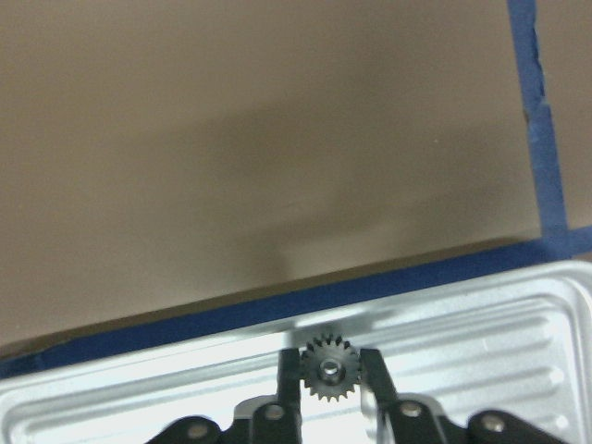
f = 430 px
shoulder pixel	no shoulder in view
pixel of the ribbed silvery tray	(480, 366)
lens-to-point at (73, 350) distance	166 millimeters
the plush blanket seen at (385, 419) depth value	not in frame
